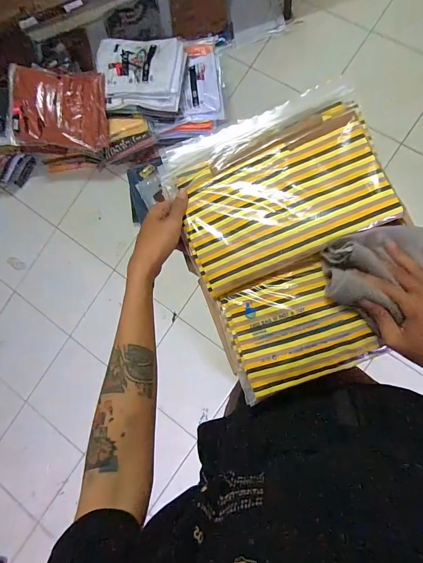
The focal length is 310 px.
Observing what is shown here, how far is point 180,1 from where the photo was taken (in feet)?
5.232

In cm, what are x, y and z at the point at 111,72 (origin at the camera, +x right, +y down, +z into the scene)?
(-41.1, -86.7, 130.0)

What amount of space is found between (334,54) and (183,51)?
712 millimetres

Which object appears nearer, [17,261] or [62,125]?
[62,125]

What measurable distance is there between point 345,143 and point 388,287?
205 millimetres

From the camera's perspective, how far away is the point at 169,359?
148.0 cm

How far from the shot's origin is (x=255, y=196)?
1.455ft

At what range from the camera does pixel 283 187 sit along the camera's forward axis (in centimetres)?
43.7

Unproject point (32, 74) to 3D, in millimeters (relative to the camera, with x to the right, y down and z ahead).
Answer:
(-726, -842, 1279)

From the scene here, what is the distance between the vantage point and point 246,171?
1.472 ft

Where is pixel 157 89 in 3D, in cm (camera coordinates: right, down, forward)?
(-21.7, -77.7, 126.4)

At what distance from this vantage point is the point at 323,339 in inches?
16.75

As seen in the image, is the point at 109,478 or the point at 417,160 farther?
the point at 417,160

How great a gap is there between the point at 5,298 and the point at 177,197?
64.52 inches

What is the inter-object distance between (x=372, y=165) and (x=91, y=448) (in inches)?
19.01

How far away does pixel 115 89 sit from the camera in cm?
130.6

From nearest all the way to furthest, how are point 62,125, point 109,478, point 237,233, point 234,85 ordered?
1. point 109,478
2. point 237,233
3. point 62,125
4. point 234,85

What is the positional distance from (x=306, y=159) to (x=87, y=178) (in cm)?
145.7

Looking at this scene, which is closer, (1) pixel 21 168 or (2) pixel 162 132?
(2) pixel 162 132

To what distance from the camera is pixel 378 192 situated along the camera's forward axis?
1.351 ft

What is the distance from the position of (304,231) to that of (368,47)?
5.032ft

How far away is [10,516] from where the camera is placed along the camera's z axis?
68.49 inches

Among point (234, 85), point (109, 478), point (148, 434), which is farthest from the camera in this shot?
point (234, 85)
